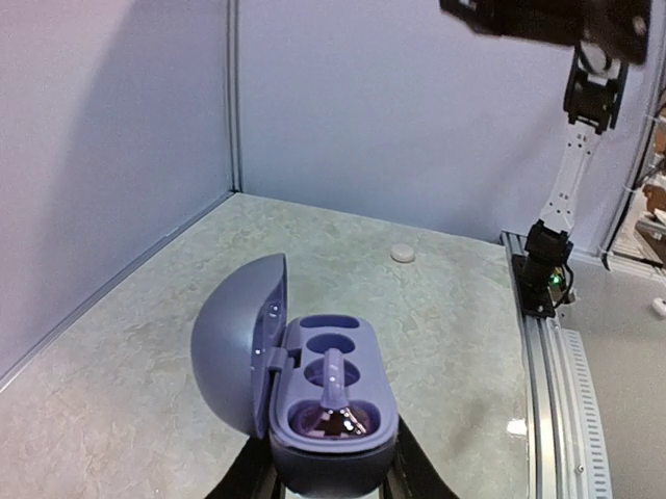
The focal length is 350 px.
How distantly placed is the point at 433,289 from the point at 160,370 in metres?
0.470

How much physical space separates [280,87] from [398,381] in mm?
719

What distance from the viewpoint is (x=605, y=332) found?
1.698 feet

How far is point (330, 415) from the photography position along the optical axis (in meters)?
0.066

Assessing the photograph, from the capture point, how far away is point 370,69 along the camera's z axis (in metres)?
0.733

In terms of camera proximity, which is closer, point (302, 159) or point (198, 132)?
point (198, 132)

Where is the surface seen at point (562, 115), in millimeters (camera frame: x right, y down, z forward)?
(514, -286, 635)

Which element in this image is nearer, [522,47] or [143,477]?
[143,477]

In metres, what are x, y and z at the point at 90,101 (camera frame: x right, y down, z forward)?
(-0.401, -0.240, 0.465)

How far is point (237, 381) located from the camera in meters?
0.063

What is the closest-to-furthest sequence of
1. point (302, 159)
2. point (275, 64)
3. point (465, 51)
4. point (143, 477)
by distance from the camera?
point (143, 477) → point (465, 51) → point (275, 64) → point (302, 159)

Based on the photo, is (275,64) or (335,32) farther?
(275,64)

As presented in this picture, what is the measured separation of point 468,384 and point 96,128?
0.713 meters

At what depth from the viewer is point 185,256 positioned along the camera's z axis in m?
0.665

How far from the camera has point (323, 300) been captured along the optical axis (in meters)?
0.581

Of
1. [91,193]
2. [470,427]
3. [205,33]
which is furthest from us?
[205,33]

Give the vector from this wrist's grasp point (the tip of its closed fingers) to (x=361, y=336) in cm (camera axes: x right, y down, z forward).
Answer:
(0.8, -2.7, 0.3)

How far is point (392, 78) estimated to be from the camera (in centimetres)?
72.9

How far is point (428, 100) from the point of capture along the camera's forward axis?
0.729 metres

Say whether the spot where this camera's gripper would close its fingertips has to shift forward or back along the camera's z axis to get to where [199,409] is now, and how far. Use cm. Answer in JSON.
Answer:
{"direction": "forward", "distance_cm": 29.5}

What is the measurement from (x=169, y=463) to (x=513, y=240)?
0.830 m

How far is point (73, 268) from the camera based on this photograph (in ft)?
1.665

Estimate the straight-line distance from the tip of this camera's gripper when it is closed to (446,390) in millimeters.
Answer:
400

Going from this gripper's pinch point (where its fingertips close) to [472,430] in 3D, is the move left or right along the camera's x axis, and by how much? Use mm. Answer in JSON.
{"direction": "right", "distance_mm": 177}

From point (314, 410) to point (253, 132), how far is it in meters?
0.929

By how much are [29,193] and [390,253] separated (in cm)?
65.8

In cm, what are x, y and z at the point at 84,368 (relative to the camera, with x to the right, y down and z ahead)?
(-35.6, 17.9, 40.8)
